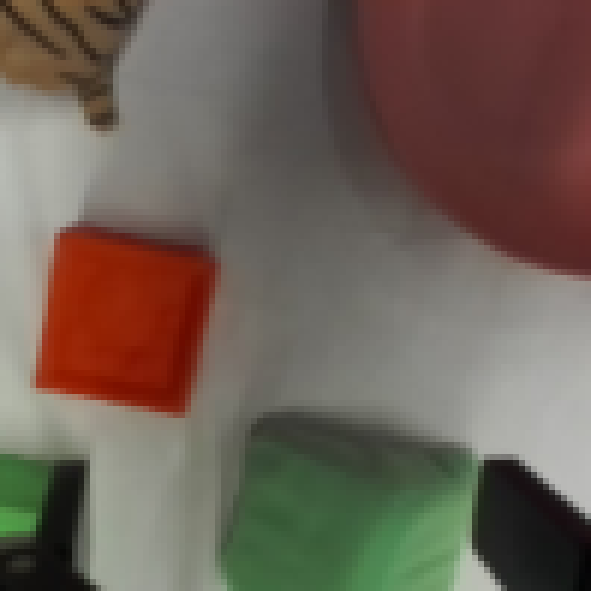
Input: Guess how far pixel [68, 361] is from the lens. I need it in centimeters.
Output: 24.3 cm.
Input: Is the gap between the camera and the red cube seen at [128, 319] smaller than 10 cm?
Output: Nope.
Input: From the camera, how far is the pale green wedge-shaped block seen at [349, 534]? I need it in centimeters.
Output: 27.6 cm.
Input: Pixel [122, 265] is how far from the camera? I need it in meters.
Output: 0.242 m.
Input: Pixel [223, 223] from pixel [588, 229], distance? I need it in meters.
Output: 0.129 m.
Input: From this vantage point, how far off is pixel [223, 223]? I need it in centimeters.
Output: 29.4 cm.
